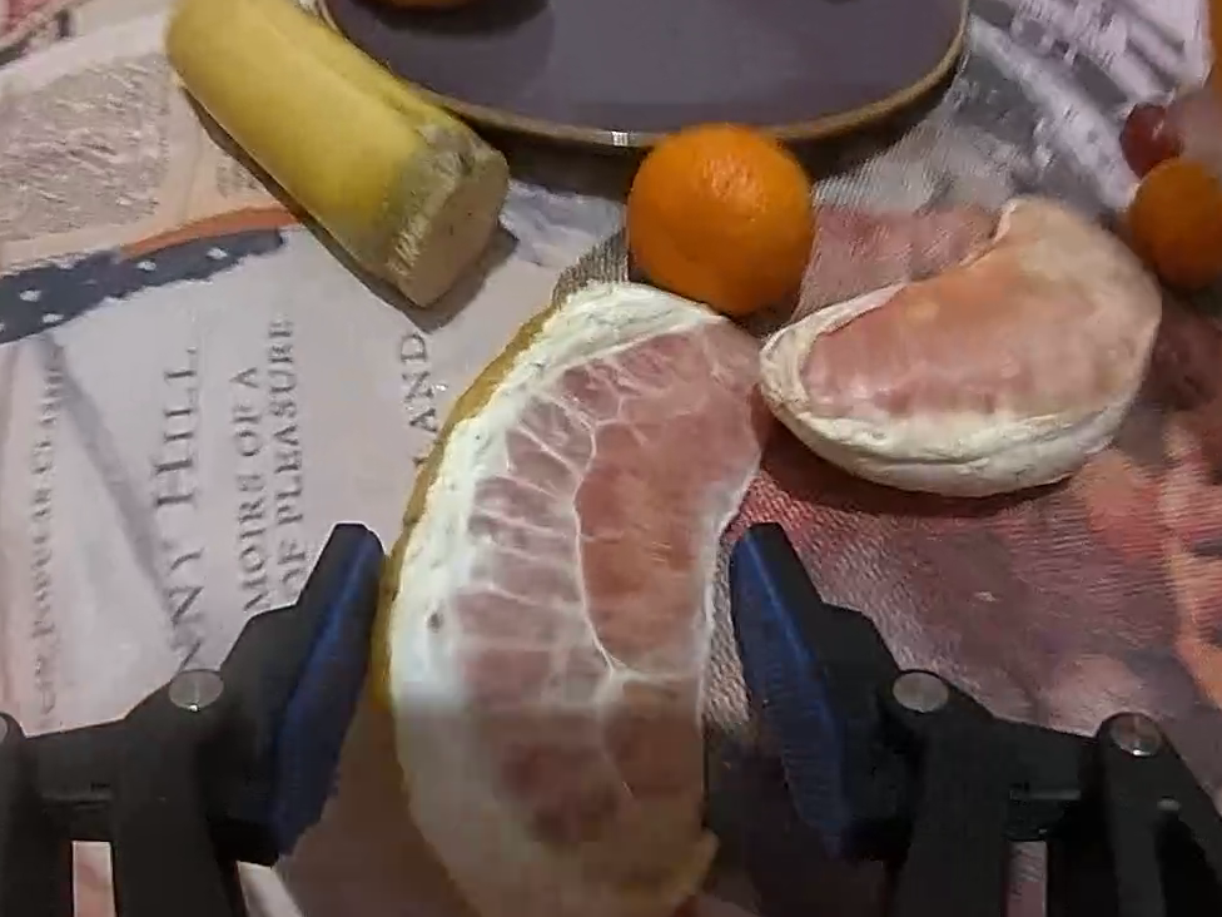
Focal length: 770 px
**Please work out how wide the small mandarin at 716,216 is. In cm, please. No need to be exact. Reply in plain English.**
I'd put it at 4 centimetres.

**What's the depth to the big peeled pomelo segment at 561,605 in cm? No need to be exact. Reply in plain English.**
Roughly 10 centimetres.

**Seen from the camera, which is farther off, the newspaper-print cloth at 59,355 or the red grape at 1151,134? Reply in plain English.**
The red grape sits farther back.

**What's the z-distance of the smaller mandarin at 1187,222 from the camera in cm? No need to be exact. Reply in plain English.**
It's roughly 14 centimetres from the lens.

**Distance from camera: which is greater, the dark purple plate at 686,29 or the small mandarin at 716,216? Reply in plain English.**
That's the dark purple plate.

